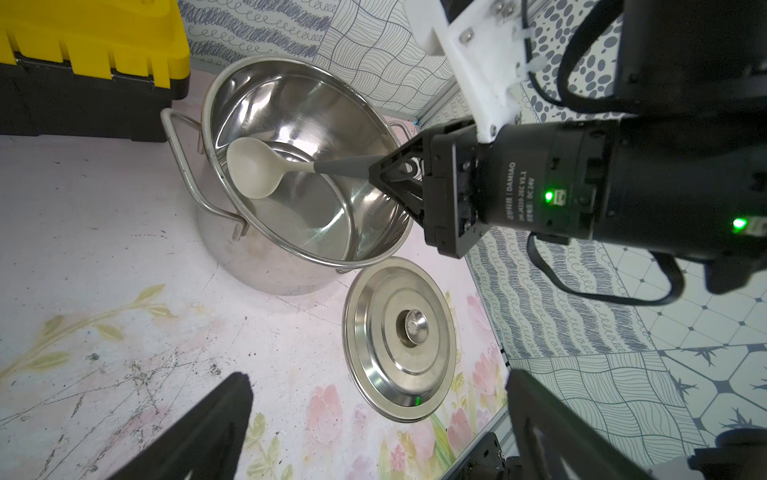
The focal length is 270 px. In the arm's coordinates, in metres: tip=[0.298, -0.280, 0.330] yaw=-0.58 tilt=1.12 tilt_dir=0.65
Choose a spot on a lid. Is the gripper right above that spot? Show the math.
Lid: pixel (398, 319)
Spot straight below the gripper: (231, 401)
Offset right in the picture ~ 0.242 m
Offset up in the picture ~ 0.121 m
Picture right, in the arm's axes = (cos(yaw), sin(yaw)) = (cos(-0.58), sin(-0.58)) = (0.836, -0.548)
Picture up, in the arm's axes = (-sin(yaw), cos(yaw)) = (0.548, 0.836)
Move = offset right * picture right + offset up * picture up = 0.242 * (0.836, -0.548) + 0.121 * (0.548, 0.836) = (0.269, -0.031) m
New position = tip + move = (0.298, -0.280) + (0.269, -0.031) = (0.567, -0.311) m
Length of the move = sqrt(0.269**2 + (-0.031)**2) = 0.271 m
Lined up (within 0.02 m)? 0.271 >= 0.02, so no
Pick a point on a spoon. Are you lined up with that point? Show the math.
Spoon: pixel (259, 167)
Spot straight below the gripper: (231, 401)
Offset right in the picture ~ -0.043 m (measured parallel to the ground, though from here the point appears right of the landing spot)
Offset up in the picture ~ 0.260 m
Picture right, in the arm's axes = (cos(yaw), sin(yaw)) = (cos(-0.58), sin(-0.58)) = (0.836, -0.548)
Picture up, in the arm's axes = (-sin(yaw), cos(yaw)) = (0.548, 0.836)
Move = offset right * picture right + offset up * picture up = -0.043 * (0.836, -0.548) + 0.260 * (0.548, 0.836) = (0.107, 0.241) m
New position = tip + move = (0.298, -0.280) + (0.107, 0.241) = (0.405, -0.039) m
Length of the move = sqrt(0.107**2 + 0.241**2) = 0.264 m
Lined up (within 0.02 m)? 0.264 >= 0.02, so no
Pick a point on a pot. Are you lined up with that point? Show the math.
Pot: pixel (326, 227)
Spot straight below the gripper: (231, 401)
Offset right in the picture ~ 0.089 m
Offset up in the picture ~ 0.251 m
Picture right, in the arm's axes = (cos(yaw), sin(yaw)) = (cos(-0.58), sin(-0.58)) = (0.836, -0.548)
Picture up, in the arm's axes = (-sin(yaw), cos(yaw)) = (0.548, 0.836)
Move = offset right * picture right + offset up * picture up = 0.089 * (0.836, -0.548) + 0.251 * (0.548, 0.836) = (0.212, 0.161) m
New position = tip + move = (0.298, -0.280) + (0.212, 0.161) = (0.510, -0.119) m
Length of the move = sqrt(0.212**2 + 0.161**2) = 0.266 m
Lined up (within 0.02 m)? 0.266 >= 0.02, so no
